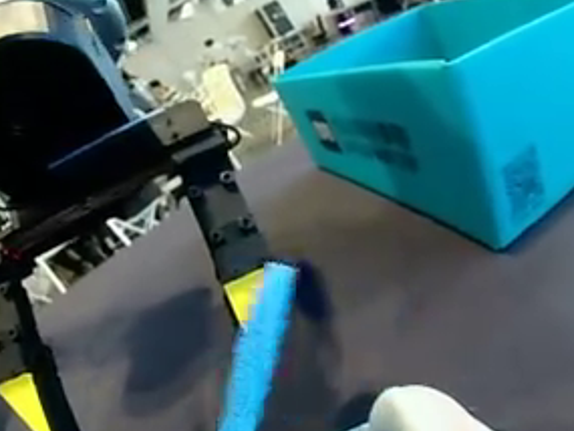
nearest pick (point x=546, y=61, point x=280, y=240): point x=546, y=61
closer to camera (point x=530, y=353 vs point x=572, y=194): point x=530, y=353
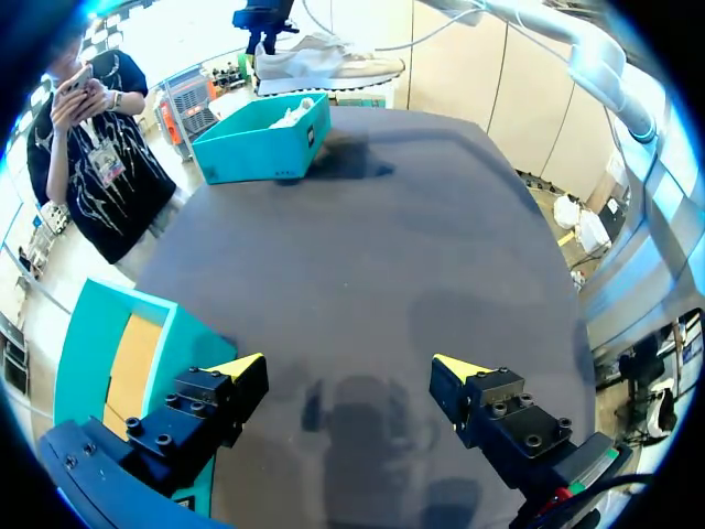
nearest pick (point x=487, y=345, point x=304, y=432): point x=304, y=432
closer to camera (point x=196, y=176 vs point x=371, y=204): point x=371, y=204
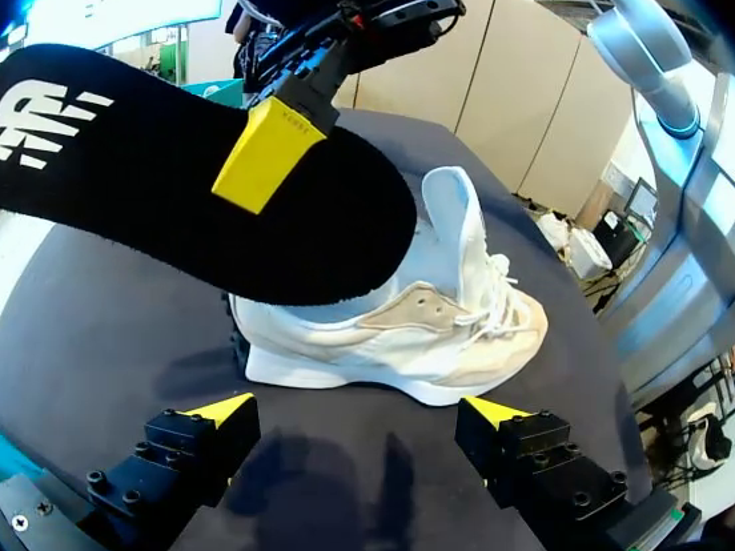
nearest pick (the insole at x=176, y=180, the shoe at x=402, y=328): insole
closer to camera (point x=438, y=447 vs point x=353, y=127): point x=438, y=447
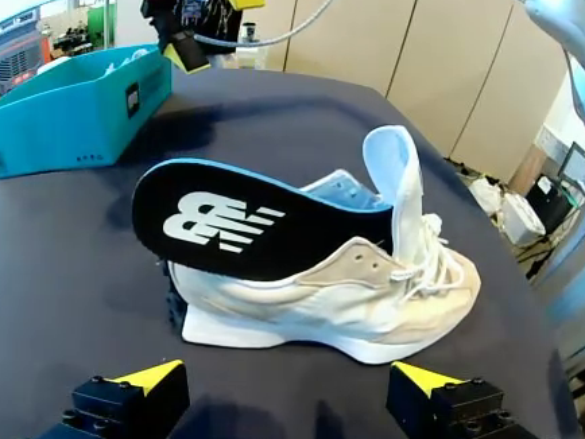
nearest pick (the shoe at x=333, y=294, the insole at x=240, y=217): insole
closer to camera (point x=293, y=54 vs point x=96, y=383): point x=96, y=383
